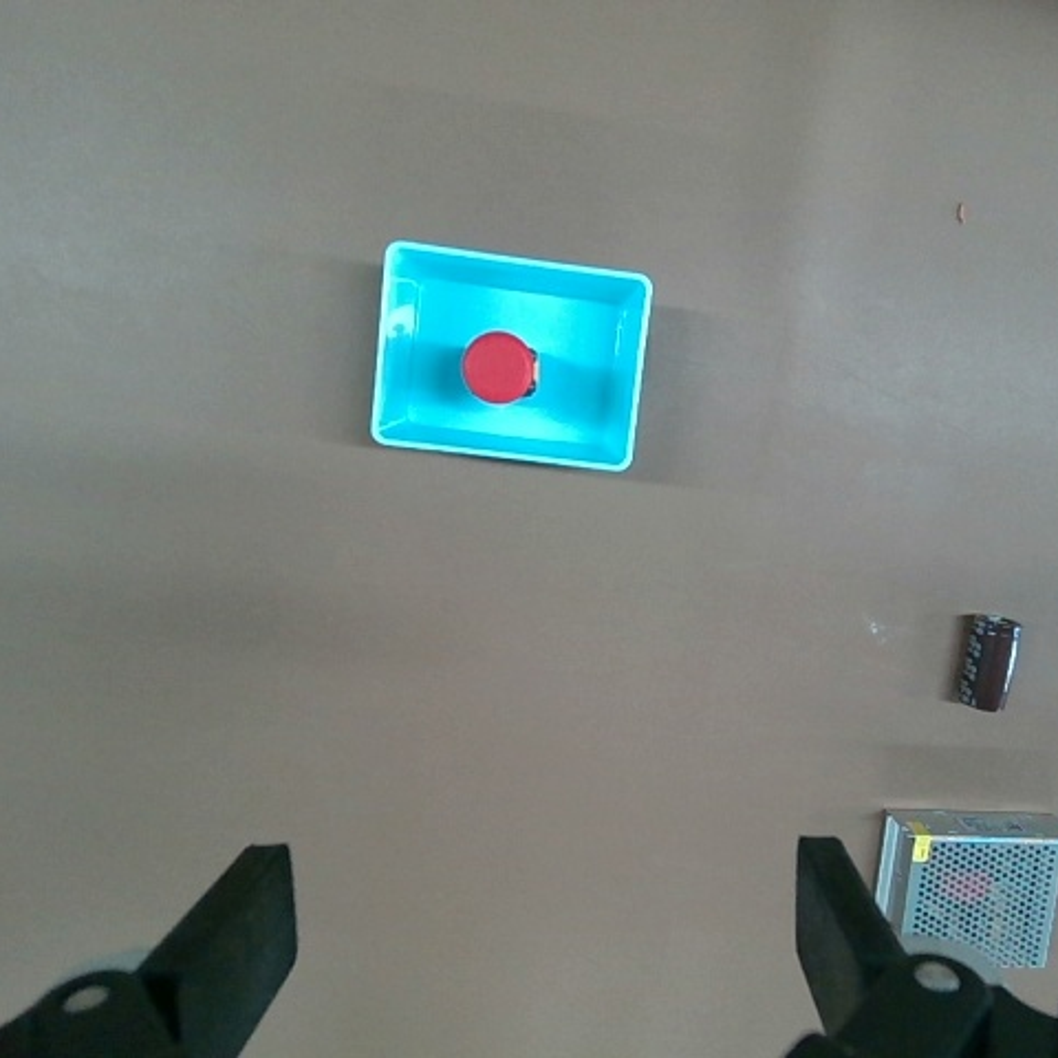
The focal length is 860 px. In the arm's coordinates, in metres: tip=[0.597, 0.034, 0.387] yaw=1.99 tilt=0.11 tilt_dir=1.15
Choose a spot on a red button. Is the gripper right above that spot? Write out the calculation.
Red button: pixel (501, 364)
Where the gripper would land: (544, 532)
Offset right in the picture ≈ -0.020 m
Offset up in the picture ≈ 0.105 m
Picture right, in the arm's axes = (cos(yaw), sin(yaw)) = (cos(1.99), sin(1.99)) = (-0.407, 0.913)
Picture up, in the arm's axes = (-sin(yaw), cos(yaw)) = (-0.913, -0.407)
Move = offset right × picture right + offset up × picture up = -0.020 × (-0.407, 0.913) + 0.105 × (-0.913, -0.407) = (-0.088, -0.061) m
Goal = tip + move = (0.597, 0.034) + (-0.088, -0.061) = (0.509, -0.027) m
Distance to move = √((-0.088)² + (-0.061)²) = 0.107 m
Lined up (within 0.02 m)? 0.107 ≥ 0.02, so no
